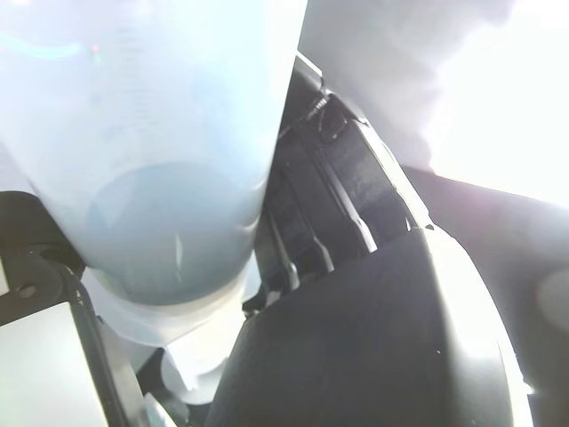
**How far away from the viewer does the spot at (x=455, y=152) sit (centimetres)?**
40 centimetres

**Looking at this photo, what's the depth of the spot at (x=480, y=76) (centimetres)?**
34 centimetres

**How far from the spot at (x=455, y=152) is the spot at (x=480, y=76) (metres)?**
0.10 metres

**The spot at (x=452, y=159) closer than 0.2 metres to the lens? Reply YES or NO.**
NO

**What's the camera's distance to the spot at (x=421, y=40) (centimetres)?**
33 centimetres

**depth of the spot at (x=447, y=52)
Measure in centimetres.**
33 centimetres

